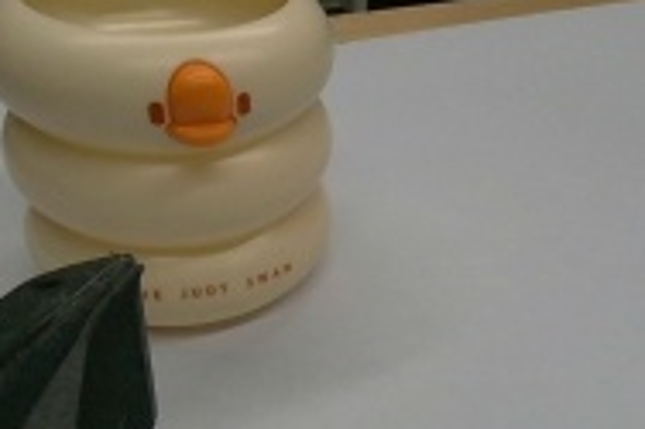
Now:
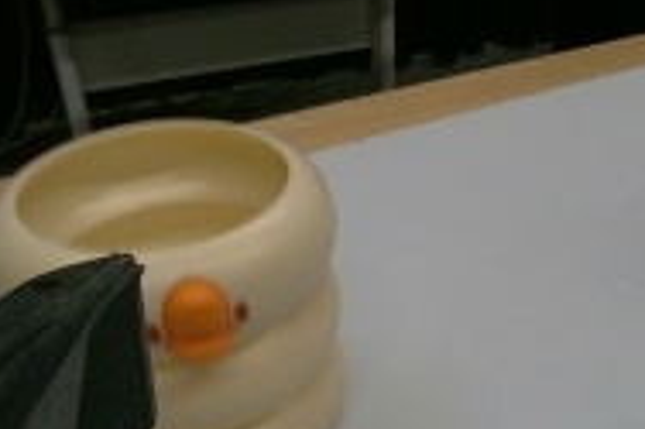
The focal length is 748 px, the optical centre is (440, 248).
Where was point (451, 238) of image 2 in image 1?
[430, 128]
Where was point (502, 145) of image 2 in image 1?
[481, 58]
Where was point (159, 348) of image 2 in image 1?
[161, 132]
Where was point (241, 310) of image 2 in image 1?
[243, 100]
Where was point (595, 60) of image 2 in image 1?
[571, 0]
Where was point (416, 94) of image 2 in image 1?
[393, 15]
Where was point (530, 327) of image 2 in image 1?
[506, 204]
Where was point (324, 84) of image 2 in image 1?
hidden
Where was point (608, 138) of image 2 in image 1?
[584, 59]
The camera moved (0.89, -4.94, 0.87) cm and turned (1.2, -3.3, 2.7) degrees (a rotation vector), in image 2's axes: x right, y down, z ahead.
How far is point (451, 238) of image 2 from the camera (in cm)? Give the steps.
Same point in image 1: (430, 128)
Lens distortion: small
With the camera's turn undone = (430, 128) rotated by (-1.2, 3.3, -2.7) degrees = (468, 144)
Parallax in y = 144 - 238 = -94 px
Pixels from centre = 144 - 248 = -104 px
Depth = (focal length * move down - pixels from centre * move ahead) / parallax = (748 * (-4.94) - (-104) * 0.87) / (-94) = (-3695.12 - (-90.48)) / (-94) = -3604.64 / (-94) = 38.3 cm
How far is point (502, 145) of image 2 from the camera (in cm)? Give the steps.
Same point in image 1: (481, 58)
Lens distortion: small
With the camera's turn undone = (481, 58) rotated by (-1.2, 3.3, -2.7) degrees = (515, 71)
Parallax in y = 71 - 145 = -74 px
Pixels from centre = 71 - 248 = -177 px
Depth = (focal length * move down - pixels from centre * move ahead) / parallax = (748 * (-4.94) - (-177) * 0.87) / (-74) = (-3695.12 - (-153.99)) / (-74) = -3541.13 / (-74) = 47.9 cm
